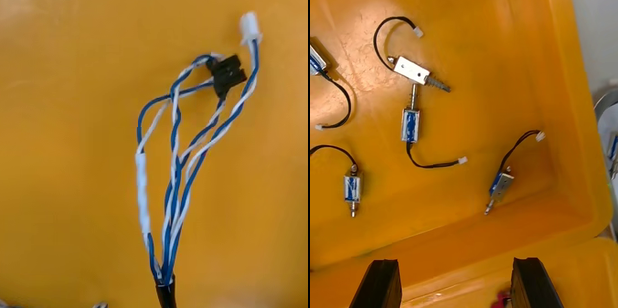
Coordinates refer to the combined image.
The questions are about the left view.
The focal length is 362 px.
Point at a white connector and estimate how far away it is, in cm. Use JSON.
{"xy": [249, 28], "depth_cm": 11.4}
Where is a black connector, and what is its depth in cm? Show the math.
Location: (227, 74)
Edge pixels: (212, 80), (243, 70)
Size in pixels = sqrt((243 - 212)^2 + (80 - 70)^2) = 33 px
Physical size: about 1.0 cm
Distance from the camera = focal length * physical size / size in pixels = 362 * 1.0 / 33 = 11.0 cm
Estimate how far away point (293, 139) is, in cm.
12.4
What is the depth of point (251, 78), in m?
0.119
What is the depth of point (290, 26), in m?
0.115
